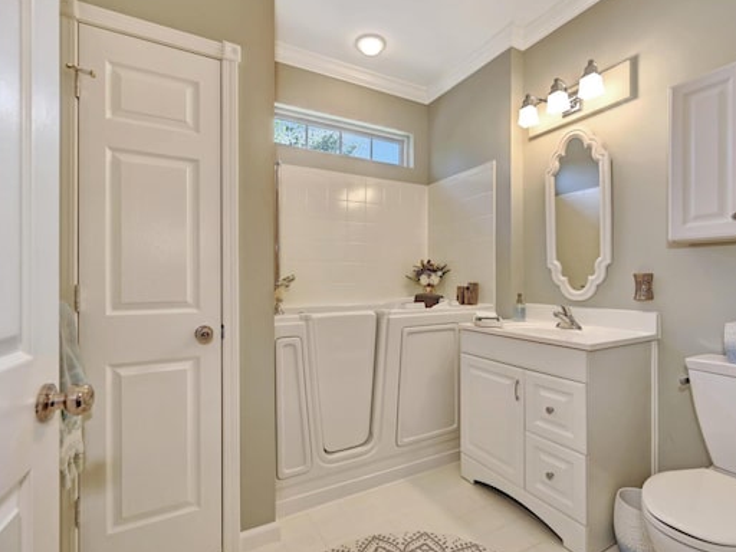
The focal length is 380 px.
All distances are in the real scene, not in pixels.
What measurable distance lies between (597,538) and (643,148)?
182cm

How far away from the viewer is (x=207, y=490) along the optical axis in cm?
159

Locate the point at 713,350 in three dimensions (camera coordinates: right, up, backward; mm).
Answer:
(1496, -320, -1564)

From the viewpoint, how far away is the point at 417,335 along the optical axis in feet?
7.57

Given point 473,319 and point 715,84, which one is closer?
point 715,84

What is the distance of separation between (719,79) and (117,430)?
8.68 feet

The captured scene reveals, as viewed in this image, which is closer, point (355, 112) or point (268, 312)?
point (268, 312)

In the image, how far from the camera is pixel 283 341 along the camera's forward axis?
6.28 ft

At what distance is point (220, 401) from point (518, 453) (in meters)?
1.40

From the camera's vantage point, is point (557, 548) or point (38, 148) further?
point (557, 548)

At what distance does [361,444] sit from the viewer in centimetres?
216

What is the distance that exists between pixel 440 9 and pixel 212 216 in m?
1.89

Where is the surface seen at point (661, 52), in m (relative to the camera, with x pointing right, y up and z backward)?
(1.42, 1.07, -1.80)

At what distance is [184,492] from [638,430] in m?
1.99

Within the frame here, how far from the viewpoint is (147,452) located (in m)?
1.50

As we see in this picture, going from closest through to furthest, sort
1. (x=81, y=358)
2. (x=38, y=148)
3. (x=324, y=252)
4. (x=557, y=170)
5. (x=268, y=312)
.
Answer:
(x=38, y=148), (x=81, y=358), (x=268, y=312), (x=557, y=170), (x=324, y=252)

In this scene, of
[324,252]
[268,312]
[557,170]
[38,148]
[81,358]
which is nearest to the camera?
[38,148]

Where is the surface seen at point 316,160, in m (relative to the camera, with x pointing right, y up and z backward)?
(-0.37, 0.87, -2.96)

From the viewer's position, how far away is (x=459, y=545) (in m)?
1.64

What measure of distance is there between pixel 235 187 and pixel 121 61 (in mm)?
570

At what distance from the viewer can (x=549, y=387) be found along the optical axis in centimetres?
165

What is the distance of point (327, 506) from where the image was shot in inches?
78.2

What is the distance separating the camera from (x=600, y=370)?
1541 mm
